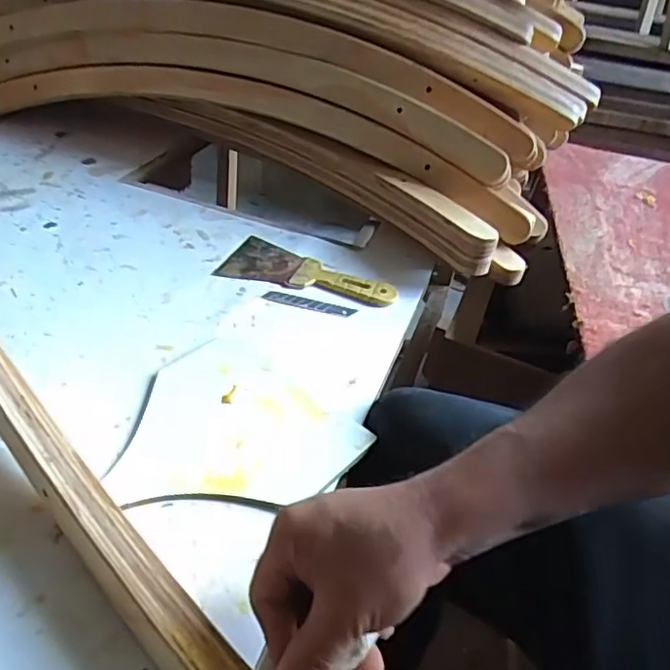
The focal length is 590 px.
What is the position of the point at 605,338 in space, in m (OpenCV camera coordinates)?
(0.354, 0.004, 0.789)

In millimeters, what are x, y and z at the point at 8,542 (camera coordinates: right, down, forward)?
(-219, 138, 392)

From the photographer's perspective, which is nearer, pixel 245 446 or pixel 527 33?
pixel 245 446

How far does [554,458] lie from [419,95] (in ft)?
1.809

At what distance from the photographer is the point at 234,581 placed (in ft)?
1.283

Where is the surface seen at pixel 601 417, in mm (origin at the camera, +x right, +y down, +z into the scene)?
(136, 42, 309)

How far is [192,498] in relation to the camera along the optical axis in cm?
42.9

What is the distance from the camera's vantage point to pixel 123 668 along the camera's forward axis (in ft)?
1.125

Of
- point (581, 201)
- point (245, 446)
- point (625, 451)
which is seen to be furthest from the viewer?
point (581, 201)

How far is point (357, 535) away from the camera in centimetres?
29.6

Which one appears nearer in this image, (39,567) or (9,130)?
(39,567)

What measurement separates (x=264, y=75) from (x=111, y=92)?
0.268m

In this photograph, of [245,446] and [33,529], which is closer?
[33,529]

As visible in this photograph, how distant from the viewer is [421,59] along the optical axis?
735mm

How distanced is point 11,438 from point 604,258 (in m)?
0.896

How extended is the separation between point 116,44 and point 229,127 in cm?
20.2

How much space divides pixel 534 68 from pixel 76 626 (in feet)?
2.634

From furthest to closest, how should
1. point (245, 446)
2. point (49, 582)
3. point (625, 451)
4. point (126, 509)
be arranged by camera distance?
point (245, 446) → point (126, 509) → point (49, 582) → point (625, 451)

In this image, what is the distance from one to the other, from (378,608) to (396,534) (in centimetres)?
3.4

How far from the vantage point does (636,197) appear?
1.195 meters

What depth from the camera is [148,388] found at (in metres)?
0.504

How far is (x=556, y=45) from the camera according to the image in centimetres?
84.2

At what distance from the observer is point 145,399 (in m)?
0.497
